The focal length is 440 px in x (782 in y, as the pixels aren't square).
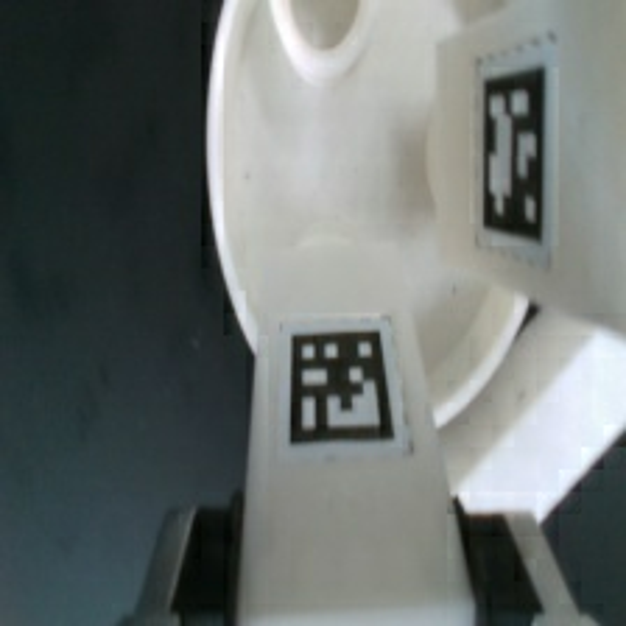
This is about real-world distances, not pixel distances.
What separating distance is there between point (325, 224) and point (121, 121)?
75mm

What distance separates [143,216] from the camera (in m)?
0.161

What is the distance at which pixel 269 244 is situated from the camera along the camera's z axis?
0.158 meters

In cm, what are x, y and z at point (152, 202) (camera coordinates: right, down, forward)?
(-6.0, -2.1, 16.1)

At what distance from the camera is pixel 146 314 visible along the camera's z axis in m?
0.165

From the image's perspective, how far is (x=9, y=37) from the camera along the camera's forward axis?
0.509ft

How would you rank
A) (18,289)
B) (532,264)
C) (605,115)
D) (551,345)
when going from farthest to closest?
(18,289), (551,345), (532,264), (605,115)

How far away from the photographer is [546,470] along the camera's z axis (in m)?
0.134

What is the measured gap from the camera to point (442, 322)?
15.7 cm

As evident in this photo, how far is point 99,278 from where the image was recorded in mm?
164

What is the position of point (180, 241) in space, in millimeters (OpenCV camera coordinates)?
(-50, -14, 162)

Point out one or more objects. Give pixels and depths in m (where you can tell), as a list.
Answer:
- blocky white tagged leg (342, 420)
- white round seat (294, 197): 0.155 m

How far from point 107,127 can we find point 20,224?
39mm

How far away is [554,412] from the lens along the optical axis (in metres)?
0.134

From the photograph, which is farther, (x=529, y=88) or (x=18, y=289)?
(x=18, y=289)

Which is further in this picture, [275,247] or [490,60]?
[275,247]

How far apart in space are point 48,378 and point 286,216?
0.320ft

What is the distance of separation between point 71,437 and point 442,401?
139 mm
